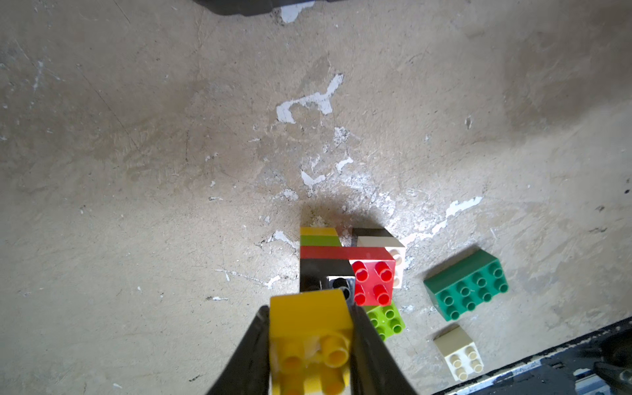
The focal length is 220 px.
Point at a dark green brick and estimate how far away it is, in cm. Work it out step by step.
Location: (466, 285)
Edges: (433, 303), (501, 266)
Span in pixels = sqrt((501 - 433)^2 + (303 - 266)^2) = 77 px
Physical span ≈ 6.5 cm
Distance = focal length * physical span / span in pixels = 220 * 6.5 / 77 = 18.6 cm
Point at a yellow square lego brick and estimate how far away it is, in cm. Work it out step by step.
Location: (306, 231)
Edges: (300, 230), (336, 232)
Span in pixels = sqrt((336 - 300)^2 + (232 - 230)^2) = 36 px
Physical span ≈ 3.1 cm
Distance = focal length * physical span / span in pixels = 220 * 3.1 / 36 = 18.9 cm
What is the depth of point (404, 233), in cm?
20.5
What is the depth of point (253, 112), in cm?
17.8
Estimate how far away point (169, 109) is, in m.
0.174
